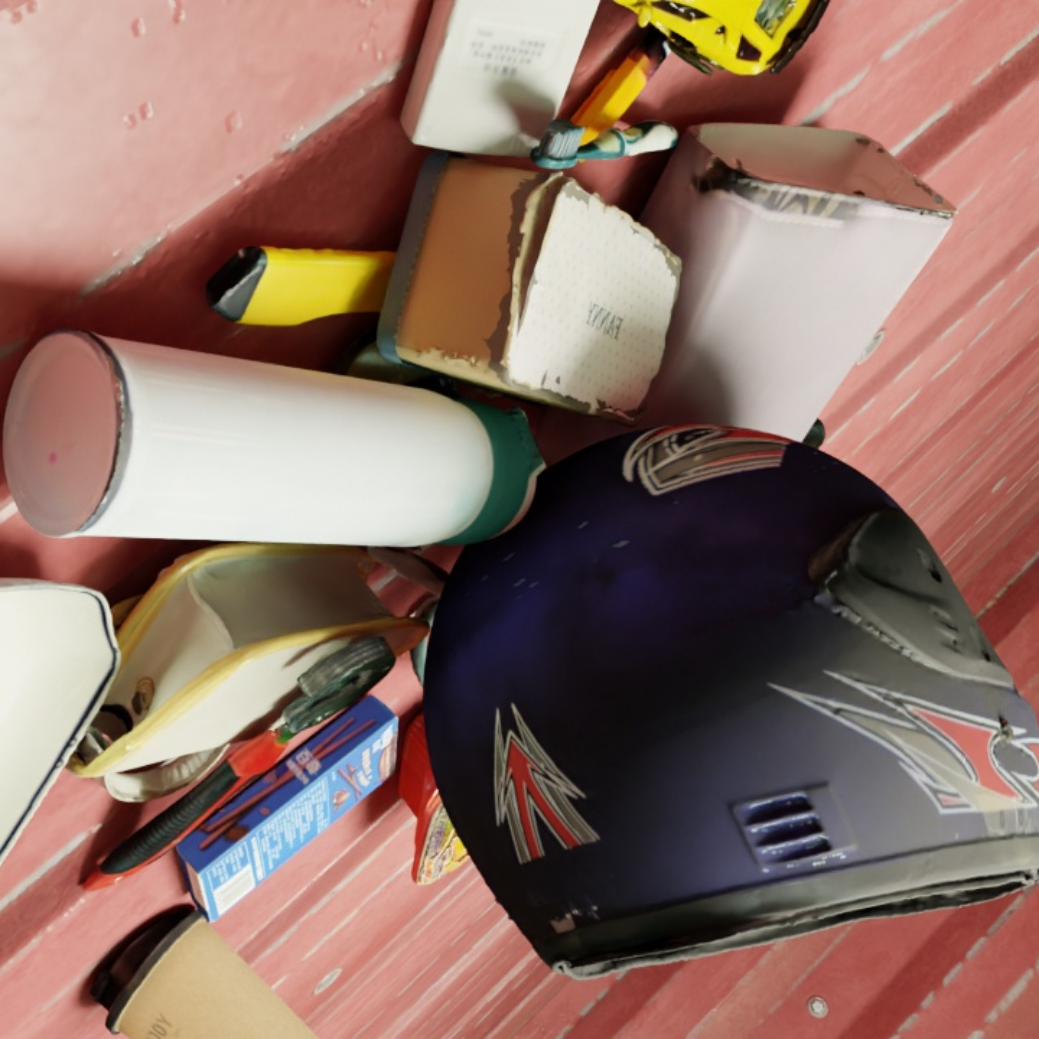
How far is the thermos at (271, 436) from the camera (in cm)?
49.8
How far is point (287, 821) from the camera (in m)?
0.819
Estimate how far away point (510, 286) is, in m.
0.528
